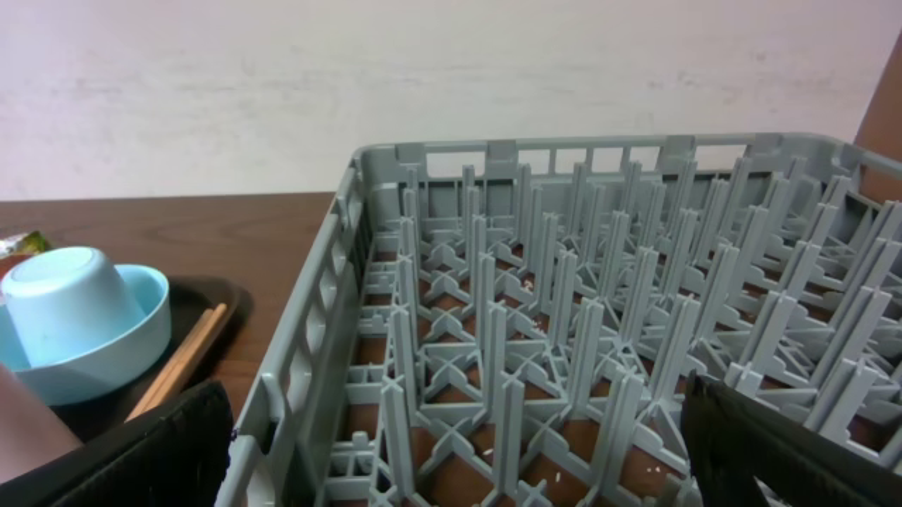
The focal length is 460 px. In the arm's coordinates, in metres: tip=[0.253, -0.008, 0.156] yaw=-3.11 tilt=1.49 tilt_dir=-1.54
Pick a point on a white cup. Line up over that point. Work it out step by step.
White cup: at (73, 309)
Going straight down, the gripper lands: below the picture
Offset right in the picture ~ -0.239 m
Offset up in the picture ~ 0.165 m
Picture right, in the arm's axes = (cos(yaw), sin(yaw)) = (cos(-3.11), sin(-3.11)) = (-1.000, -0.032)
Picture up, in the arm's axes = (-sin(yaw), cos(yaw)) = (0.032, -1.000)
Move = offset right * picture right + offset up * picture up = -0.239 * (-1.000, -0.032) + 0.165 * (0.032, -1.000) = (0.244, -0.157) m
Goal = tip + move = (0.253, -0.008) + (0.244, -0.157) = (0.497, -0.165) m
Distance to move = sqrt(0.244**2 + (-0.157)**2) = 0.290 m
Lined up before the move (within 0.02 m)? 0.290 >= 0.02, so no
